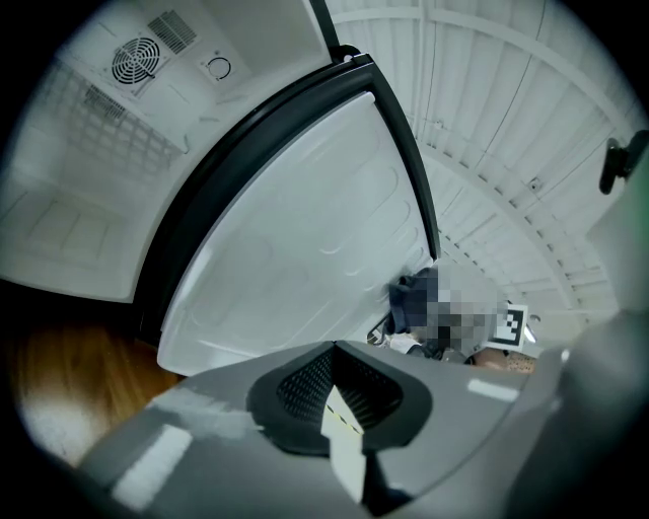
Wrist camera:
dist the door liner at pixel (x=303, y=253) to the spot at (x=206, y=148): 157 millimeters
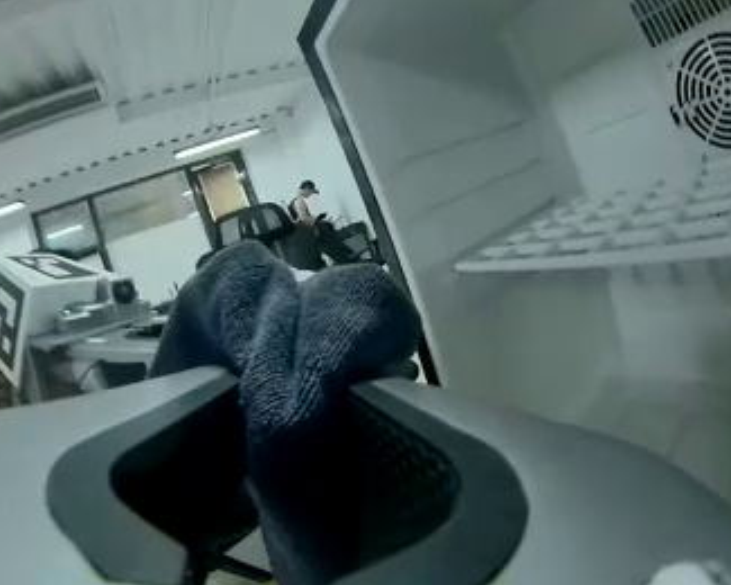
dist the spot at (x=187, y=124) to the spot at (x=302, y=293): 4298 millimeters
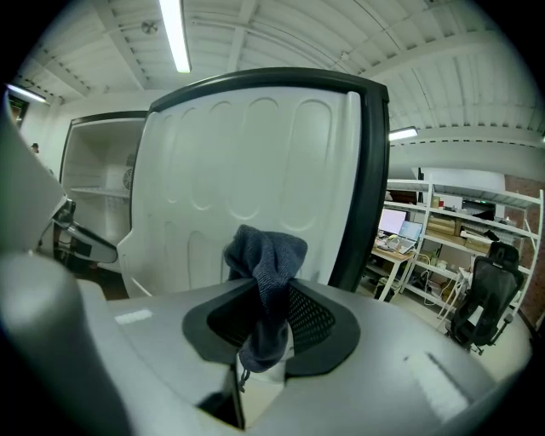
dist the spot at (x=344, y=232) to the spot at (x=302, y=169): 76 millimeters
